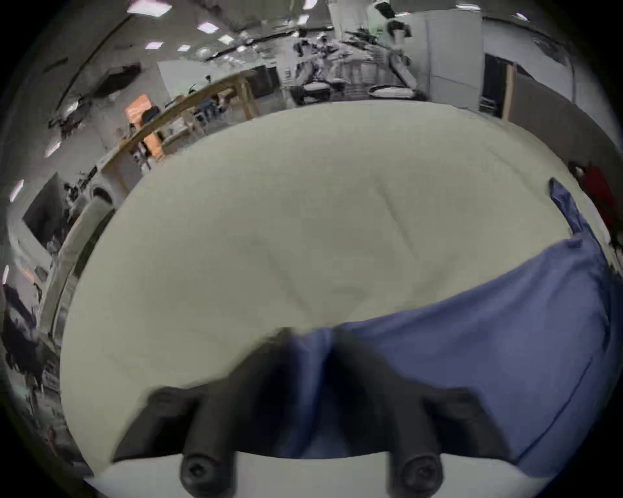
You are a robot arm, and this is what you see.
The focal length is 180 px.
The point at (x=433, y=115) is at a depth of 388 mm.
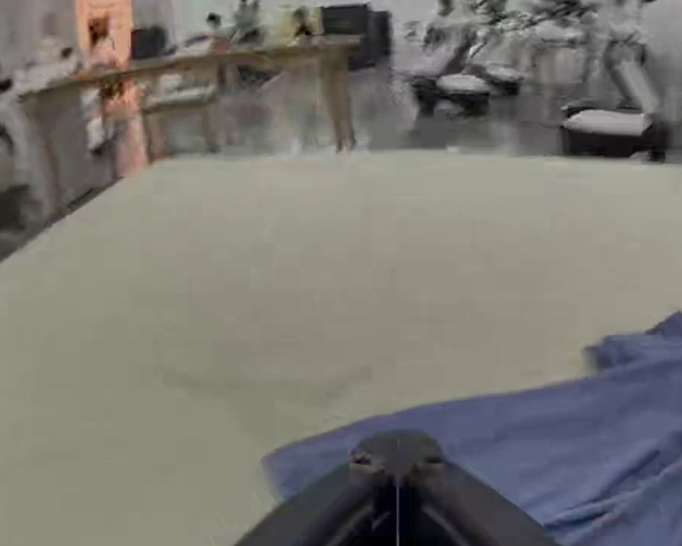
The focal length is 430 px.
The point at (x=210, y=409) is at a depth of 372 mm.
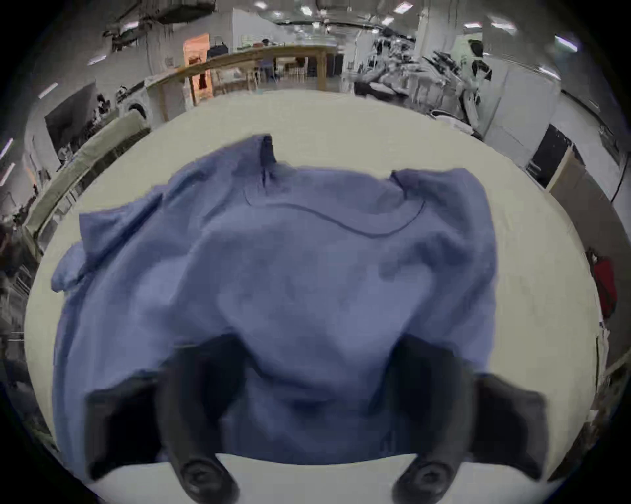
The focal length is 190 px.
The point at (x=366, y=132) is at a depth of 314 mm.
